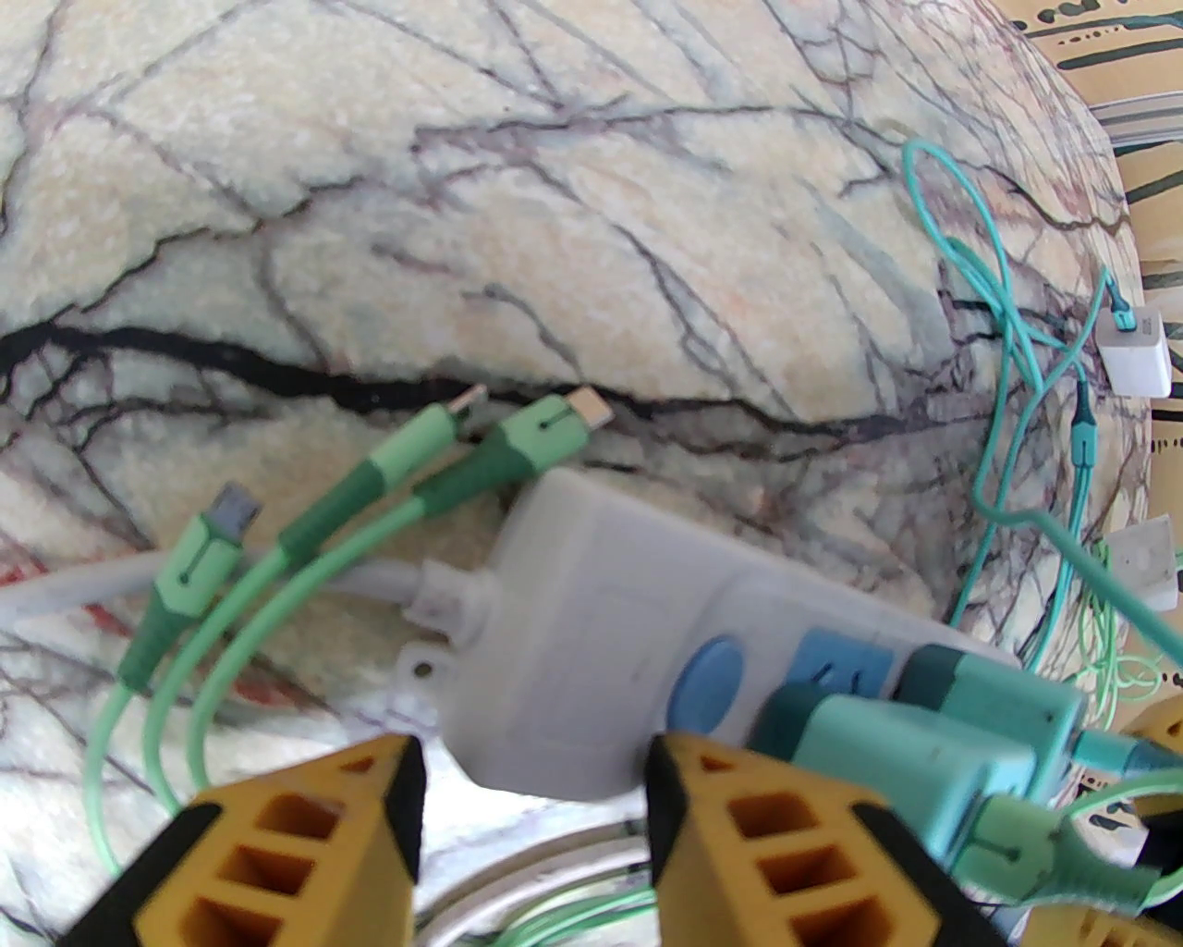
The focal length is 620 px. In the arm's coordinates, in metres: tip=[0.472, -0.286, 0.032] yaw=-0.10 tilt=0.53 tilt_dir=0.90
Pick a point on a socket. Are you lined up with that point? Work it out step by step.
Socket: at (573, 629)
Spot straight below the gripper: (506, 740)
Gap right in the image ≈ 0.007 m
Gap up in the image ≈ 0.022 m
Image right, in the arm's axes = (cos(yaw), sin(yaw)) = (cos(-0.10), sin(-0.10)) = (0.995, -0.100)
Image up, in the arm's axes = (-sin(yaw), cos(yaw)) = (0.100, 0.995)
Move = gap right × image right + gap up × image up = 0.007 × (0.995, -0.100) + 0.022 × (0.100, 0.995) = (0.009, 0.021) m
New position = tip + move = (0.472, -0.286) + (0.009, 0.021) = (0.481, -0.265) m
Distance to move = √(0.009² + 0.021²) = 0.023 m
Lined up (within 0.02 m)? 0.023 ≥ 0.02, so no
